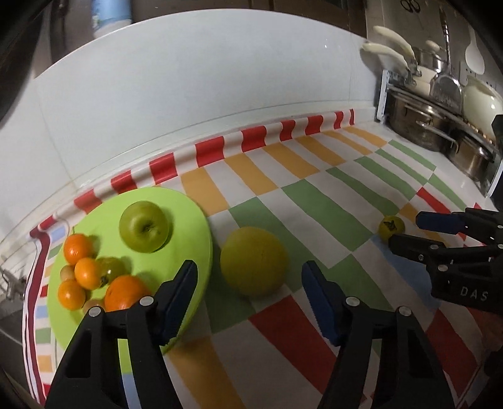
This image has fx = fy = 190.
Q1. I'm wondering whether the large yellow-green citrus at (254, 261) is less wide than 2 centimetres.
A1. no

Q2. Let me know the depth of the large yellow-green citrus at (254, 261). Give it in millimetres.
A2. 117 millimetres

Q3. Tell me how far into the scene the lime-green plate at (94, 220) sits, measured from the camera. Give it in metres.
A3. 0.198 metres

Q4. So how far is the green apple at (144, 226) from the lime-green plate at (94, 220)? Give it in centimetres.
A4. 12.7 centimetres

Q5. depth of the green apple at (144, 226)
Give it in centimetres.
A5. 15.0 centimetres

